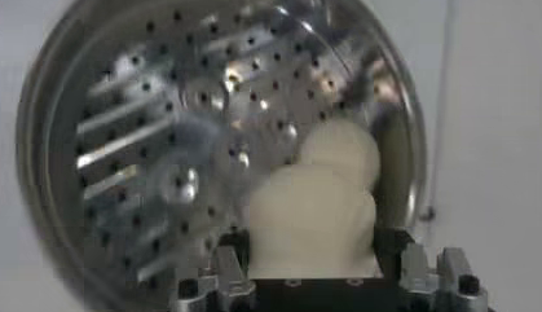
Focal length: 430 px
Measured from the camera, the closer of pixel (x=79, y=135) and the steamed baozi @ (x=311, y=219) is the steamed baozi @ (x=311, y=219).
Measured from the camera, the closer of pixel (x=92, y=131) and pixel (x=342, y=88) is pixel (x=92, y=131).
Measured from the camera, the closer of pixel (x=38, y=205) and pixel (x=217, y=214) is pixel (x=38, y=205).
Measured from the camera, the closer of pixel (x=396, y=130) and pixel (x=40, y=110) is pixel (x=40, y=110).
